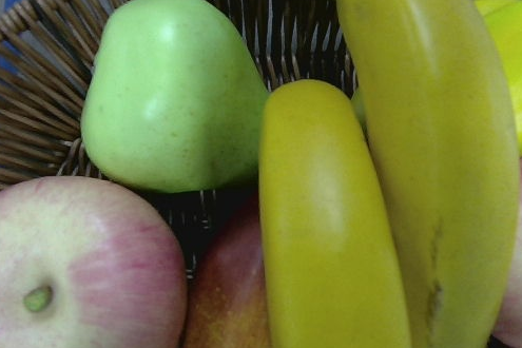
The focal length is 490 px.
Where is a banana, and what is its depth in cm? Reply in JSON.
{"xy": [436, 94], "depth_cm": 12.9}
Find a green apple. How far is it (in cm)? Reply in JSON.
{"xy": [171, 120], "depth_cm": 16.6}
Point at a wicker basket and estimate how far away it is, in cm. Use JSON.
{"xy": [6, 117], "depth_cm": 20.4}
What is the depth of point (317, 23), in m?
0.23
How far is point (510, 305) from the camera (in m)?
0.16
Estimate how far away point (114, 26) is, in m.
0.17
